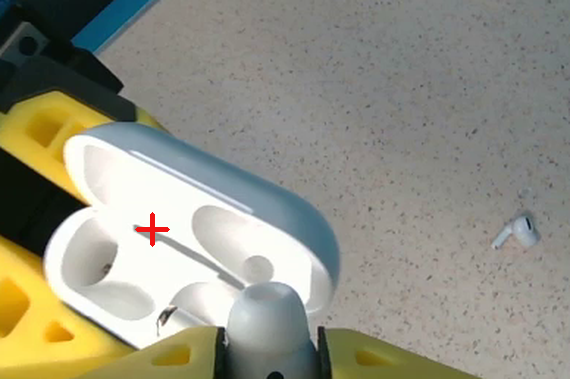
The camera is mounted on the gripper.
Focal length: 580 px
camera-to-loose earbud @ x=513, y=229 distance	16.2 in
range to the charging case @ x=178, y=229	4.3 in
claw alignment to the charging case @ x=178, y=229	Left 0.7 in, then up 0.4 in
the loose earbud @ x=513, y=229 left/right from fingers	Right 6.9 in
